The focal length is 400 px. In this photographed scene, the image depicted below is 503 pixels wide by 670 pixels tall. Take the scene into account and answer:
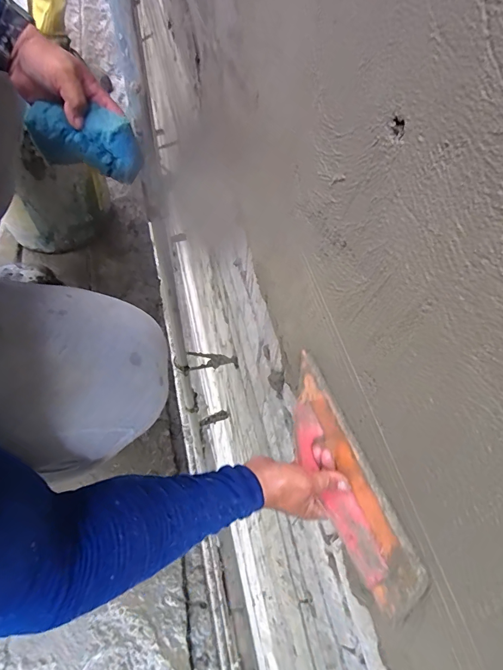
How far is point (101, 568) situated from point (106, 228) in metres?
0.840

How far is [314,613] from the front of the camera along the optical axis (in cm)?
118.3

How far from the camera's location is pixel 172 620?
547 mm

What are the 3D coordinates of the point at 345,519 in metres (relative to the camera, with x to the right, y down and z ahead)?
(0.117, 0.230, 0.496)

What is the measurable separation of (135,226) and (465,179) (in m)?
0.914

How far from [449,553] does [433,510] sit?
36 millimetres

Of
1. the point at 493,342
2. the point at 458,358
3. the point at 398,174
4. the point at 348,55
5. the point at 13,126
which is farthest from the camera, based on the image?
the point at 13,126

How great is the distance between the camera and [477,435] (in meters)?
0.293

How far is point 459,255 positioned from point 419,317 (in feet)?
0.234

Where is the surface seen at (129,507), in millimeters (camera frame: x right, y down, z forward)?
(-123, 174, 401)

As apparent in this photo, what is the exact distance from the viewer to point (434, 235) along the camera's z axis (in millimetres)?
302

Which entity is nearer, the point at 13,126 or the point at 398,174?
the point at 398,174

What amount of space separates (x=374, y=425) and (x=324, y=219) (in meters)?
0.259

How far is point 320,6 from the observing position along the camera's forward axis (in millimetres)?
415

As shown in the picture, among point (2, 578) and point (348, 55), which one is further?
point (348, 55)

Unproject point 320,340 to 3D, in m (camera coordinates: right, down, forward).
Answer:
(0.100, 0.008, 0.582)

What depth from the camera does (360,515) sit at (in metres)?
0.497

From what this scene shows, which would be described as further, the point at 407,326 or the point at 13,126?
the point at 13,126

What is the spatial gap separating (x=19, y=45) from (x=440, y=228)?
1.625 ft

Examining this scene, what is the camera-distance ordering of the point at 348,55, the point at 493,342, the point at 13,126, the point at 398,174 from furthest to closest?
the point at 13,126 > the point at 348,55 > the point at 398,174 > the point at 493,342

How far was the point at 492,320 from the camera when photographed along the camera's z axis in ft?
0.856

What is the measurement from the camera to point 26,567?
289mm

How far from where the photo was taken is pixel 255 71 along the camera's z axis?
66.0 cm
